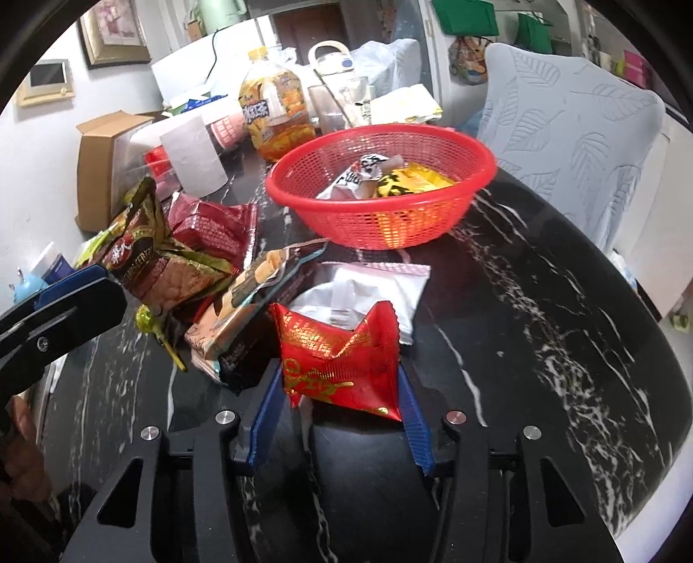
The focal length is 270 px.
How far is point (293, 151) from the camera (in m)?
0.220
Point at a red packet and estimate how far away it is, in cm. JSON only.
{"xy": [330, 364], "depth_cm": 9.8}
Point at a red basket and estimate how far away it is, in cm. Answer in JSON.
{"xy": [400, 221], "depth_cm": 14.7}
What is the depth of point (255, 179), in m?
0.350
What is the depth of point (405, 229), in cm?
15.5
